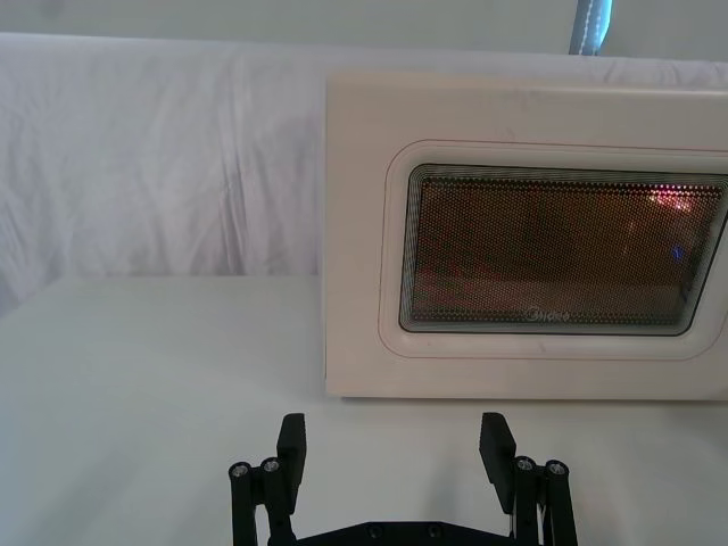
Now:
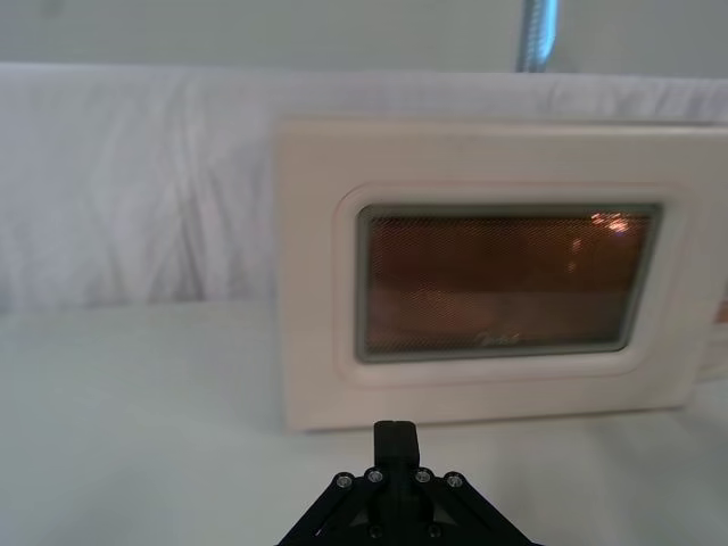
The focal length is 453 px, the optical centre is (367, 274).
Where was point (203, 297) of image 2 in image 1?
[242, 273]
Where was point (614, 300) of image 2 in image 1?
[678, 280]
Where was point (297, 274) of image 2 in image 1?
[346, 233]
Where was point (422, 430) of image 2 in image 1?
[464, 407]
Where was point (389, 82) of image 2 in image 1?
[438, 59]
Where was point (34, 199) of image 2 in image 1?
[87, 169]
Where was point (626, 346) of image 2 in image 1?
[687, 331]
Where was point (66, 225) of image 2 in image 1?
[115, 196]
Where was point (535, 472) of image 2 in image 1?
[584, 455]
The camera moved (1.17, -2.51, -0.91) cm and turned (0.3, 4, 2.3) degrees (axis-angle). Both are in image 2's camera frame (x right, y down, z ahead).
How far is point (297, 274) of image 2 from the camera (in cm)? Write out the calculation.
Match in image 1: (346, 233)
Lens distortion: small
Corrected for the turn = (346, 233) rotated by (-0.3, -4, -2.3) degrees = (313, 237)
Parallax in y = 237 - 274 = -37 px
Pixels from centre = 237 - 274 = -37 px
Depth = (focal length * move down - pixels from centre * move ahead) / parallax = (453 * (-2.51) - (-37) * (-0.91)) / (-37) = (-1137.03 - 33.67) / (-37) = -1170.7 / (-37) = 31.6 cm
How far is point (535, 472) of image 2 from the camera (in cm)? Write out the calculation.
Match in image 1: (584, 455)
Lens distortion: small
Corrected for the turn = (584, 455) rotated by (-0.3, -4, -2.3) degrees = (554, 444)
Parallax in y = 444 - 472 = -28 px
Pixels from centre = 444 - 274 = 170 px
Depth = (focal length * move down - pixels from centre * move ahead) / parallax = (453 * (-2.51) - 170 * (-0.91)) / (-28) = (-1137.03 - (-154.7)) / (-28) = -982.33 / (-28) = 35.1 cm
